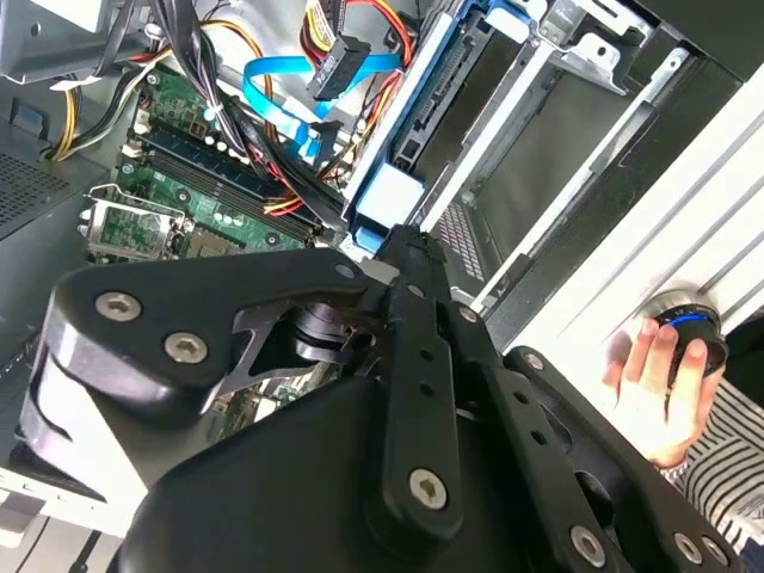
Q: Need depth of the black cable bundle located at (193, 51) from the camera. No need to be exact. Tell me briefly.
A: Looks like 10 inches.
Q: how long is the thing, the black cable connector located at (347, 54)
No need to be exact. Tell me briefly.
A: Approximately 1 inch.
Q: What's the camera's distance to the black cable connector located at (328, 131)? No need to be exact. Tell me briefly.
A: Close to 7 inches.
